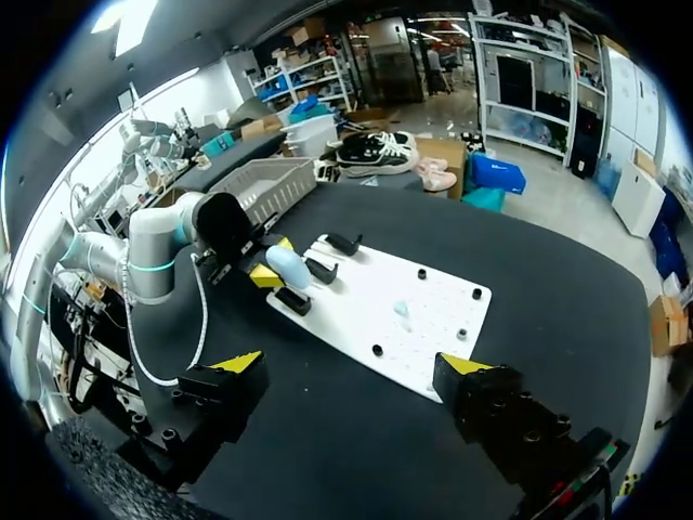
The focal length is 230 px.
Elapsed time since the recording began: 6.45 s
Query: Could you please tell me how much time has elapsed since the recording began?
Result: 6.45 s
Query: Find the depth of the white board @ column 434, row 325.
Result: 25.7 cm
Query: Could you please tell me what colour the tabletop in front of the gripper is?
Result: Dark grey or black
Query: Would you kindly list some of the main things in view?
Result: Robot arm, white board, grey basket, shoes, shelves, boxes
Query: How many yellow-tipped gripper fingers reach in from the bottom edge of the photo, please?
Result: Two
